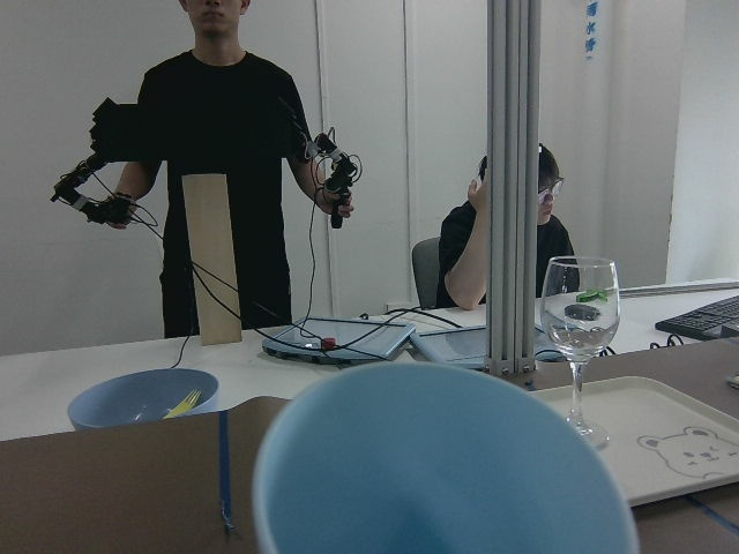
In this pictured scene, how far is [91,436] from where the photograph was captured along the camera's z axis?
2.041 ft

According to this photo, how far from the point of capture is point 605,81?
8.155ft

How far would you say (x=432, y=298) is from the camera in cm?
186.9

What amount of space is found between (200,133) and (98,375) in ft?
1.807

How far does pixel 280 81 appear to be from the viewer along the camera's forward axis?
1.672m

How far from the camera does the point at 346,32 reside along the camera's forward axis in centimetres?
242.8

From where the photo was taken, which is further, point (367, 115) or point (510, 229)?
point (367, 115)

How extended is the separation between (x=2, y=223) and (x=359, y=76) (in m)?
1.649

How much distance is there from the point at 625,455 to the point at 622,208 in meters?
2.182

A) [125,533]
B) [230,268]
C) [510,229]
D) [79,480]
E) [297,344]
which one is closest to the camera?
[125,533]

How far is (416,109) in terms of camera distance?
101.28 inches

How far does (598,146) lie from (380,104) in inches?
41.33

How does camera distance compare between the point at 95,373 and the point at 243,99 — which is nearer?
the point at 95,373

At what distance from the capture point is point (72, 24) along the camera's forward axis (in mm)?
2180

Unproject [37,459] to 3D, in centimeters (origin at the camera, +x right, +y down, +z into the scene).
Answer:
(-35.8, 19.3, 57.5)

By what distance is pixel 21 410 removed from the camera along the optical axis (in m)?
0.942

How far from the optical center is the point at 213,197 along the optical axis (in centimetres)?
120.6

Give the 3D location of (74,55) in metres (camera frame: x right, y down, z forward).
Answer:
(-1.216, -0.923, 2.200)

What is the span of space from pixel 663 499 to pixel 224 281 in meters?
0.984

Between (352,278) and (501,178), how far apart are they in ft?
6.567

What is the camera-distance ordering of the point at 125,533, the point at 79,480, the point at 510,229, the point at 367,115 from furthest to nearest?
the point at 367,115 > the point at 510,229 > the point at 79,480 > the point at 125,533

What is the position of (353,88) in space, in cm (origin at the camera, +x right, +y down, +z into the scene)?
(-7.5, -89.0, 248.8)

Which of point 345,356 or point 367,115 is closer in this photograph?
point 345,356
